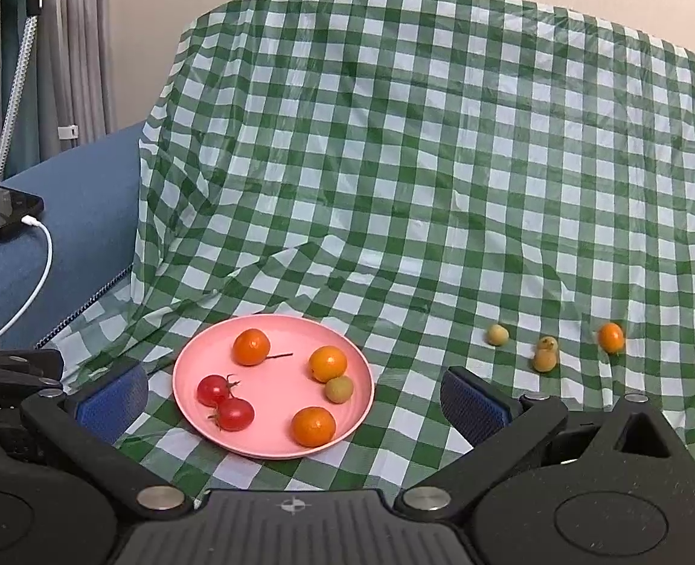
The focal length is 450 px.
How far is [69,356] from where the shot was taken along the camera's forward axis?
39.7cm

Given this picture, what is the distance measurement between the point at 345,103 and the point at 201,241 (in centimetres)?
33.5

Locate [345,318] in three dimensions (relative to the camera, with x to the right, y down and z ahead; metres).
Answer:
(-0.003, 0.045, 0.577)

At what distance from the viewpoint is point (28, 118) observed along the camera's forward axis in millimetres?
763

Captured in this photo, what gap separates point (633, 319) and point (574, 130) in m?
0.33

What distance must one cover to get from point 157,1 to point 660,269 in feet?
4.00

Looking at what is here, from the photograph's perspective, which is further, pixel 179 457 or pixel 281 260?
pixel 281 260

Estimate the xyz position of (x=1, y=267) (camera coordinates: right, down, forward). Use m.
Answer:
(-0.331, -0.011, 0.341)

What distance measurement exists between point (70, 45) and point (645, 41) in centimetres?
125.1

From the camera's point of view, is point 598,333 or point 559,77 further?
point 559,77

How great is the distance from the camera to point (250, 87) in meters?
0.72

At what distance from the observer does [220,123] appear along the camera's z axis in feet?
2.32

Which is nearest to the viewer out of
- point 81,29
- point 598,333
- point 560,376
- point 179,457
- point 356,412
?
point 179,457

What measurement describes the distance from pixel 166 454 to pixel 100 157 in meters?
0.42

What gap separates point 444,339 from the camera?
0.56 meters

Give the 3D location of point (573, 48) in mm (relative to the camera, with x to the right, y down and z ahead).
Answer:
(418, -405, 654)

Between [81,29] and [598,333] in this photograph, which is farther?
[81,29]

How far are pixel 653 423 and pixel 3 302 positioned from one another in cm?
46.7

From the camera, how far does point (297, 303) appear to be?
58.5 cm

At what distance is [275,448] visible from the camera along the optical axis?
0.39 metres

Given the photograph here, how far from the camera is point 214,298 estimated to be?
0.57 meters

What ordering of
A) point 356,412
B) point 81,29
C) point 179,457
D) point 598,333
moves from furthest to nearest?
point 81,29 > point 598,333 > point 356,412 > point 179,457

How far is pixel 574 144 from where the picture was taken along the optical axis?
2.196ft
